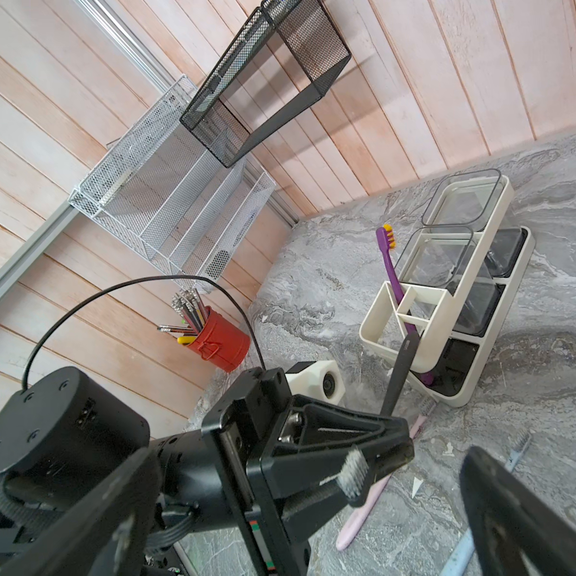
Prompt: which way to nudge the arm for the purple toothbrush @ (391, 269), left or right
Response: right

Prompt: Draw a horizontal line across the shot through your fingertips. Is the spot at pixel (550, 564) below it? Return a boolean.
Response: true

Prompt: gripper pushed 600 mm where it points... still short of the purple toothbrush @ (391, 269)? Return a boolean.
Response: false

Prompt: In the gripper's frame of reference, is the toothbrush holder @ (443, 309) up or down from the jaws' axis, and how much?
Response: down: 7 cm

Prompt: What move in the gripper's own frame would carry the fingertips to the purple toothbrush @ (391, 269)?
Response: right: 9 cm, down: 6 cm and forward: 27 cm

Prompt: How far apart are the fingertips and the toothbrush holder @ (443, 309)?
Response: 26 cm

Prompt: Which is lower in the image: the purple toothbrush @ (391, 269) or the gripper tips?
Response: the gripper tips

